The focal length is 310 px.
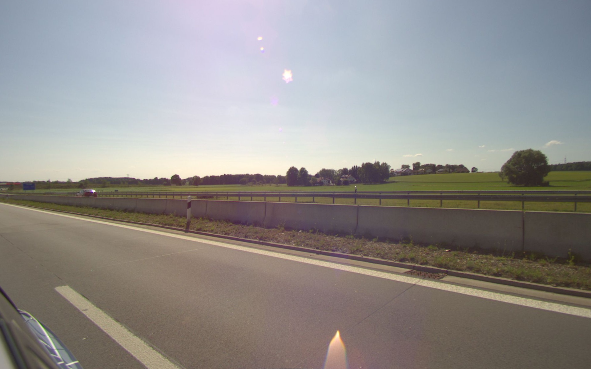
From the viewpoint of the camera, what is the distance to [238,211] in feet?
37.1

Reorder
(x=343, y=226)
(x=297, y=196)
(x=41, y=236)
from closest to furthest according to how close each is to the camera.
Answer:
(x=343, y=226)
(x=41, y=236)
(x=297, y=196)

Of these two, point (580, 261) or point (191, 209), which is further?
point (191, 209)

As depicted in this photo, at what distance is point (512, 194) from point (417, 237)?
12338 millimetres

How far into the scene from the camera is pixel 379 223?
25.0ft

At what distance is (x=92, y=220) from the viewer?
626 inches

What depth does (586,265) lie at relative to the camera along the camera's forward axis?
4.80 m

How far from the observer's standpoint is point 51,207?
27956 mm

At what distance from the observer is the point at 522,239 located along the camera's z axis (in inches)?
226

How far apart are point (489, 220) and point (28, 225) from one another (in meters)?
17.8

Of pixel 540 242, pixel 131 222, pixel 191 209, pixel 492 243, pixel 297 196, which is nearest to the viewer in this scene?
pixel 540 242

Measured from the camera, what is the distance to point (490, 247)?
19.4 feet

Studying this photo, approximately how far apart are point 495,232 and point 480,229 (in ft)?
0.85

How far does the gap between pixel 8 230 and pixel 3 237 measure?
2589 millimetres

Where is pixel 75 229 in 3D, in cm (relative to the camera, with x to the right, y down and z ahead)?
(-828, 172, 1180)

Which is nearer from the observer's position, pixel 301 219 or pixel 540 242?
pixel 540 242

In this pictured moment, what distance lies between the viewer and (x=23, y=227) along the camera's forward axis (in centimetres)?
1323

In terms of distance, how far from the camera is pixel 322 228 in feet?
28.3

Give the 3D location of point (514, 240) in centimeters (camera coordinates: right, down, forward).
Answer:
(421, 104, 578)

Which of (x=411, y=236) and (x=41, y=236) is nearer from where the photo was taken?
(x=411, y=236)

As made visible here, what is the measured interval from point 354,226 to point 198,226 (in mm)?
5785

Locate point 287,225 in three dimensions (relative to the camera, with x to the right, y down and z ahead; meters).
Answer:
(-0.11, 1.27, 9.39)

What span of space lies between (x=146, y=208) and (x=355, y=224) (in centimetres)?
1253
